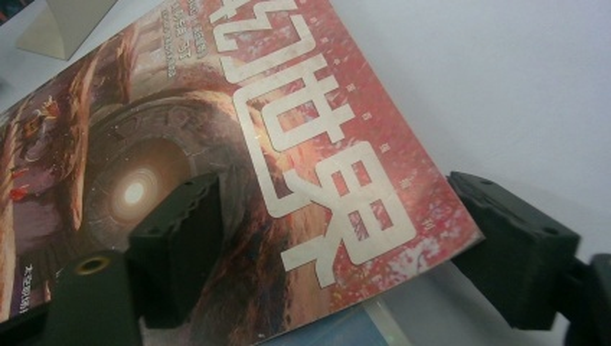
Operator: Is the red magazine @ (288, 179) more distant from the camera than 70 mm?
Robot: Yes
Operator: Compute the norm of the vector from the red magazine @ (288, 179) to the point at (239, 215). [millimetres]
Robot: 21 mm
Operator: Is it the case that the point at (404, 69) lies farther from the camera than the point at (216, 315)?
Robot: Yes
